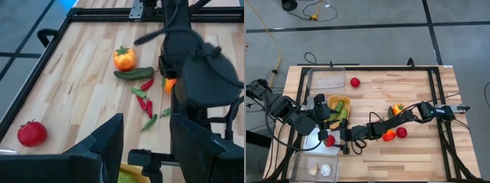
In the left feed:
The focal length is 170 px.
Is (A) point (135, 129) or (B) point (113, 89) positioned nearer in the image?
(A) point (135, 129)

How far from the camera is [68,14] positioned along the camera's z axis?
2.550 ft

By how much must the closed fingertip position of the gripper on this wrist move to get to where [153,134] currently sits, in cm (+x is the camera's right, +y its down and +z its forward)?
(6.8, 9.4, 32.4)

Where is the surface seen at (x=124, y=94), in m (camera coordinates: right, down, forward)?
(0.009, 0.009, 0.517)

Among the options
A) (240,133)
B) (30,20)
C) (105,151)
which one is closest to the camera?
(105,151)

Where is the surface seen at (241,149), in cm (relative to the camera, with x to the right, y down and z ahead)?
(4.5, 2.2, 5.9)

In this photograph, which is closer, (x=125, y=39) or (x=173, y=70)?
(x=173, y=70)

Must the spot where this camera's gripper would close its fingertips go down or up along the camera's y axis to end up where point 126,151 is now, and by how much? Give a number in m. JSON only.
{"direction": "down", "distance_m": 0.135}

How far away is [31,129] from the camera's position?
439 mm

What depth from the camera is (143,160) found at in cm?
23.0

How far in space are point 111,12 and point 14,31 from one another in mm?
2350

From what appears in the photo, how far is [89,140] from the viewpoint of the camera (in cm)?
7.1

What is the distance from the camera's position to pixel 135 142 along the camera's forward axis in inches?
16.95

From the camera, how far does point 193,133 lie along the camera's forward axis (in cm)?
7.4

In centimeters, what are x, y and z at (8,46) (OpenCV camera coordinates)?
(-151.9, -61.0, 228.8)

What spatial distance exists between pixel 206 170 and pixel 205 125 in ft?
0.635

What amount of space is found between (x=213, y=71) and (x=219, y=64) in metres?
0.012

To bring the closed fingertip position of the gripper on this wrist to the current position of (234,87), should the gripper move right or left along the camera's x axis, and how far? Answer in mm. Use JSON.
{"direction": "right", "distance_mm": 108}

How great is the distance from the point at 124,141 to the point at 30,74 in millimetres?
426

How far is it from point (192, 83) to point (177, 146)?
11.3 centimetres

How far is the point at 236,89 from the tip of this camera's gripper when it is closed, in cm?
12.9

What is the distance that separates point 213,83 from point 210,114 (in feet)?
0.971

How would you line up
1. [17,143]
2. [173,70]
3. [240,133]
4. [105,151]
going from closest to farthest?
[105,151] < [173,70] < [240,133] < [17,143]

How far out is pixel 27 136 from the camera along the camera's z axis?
1.410ft

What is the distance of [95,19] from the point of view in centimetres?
73.9

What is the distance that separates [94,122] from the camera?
0.484 m

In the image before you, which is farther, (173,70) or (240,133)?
(240,133)
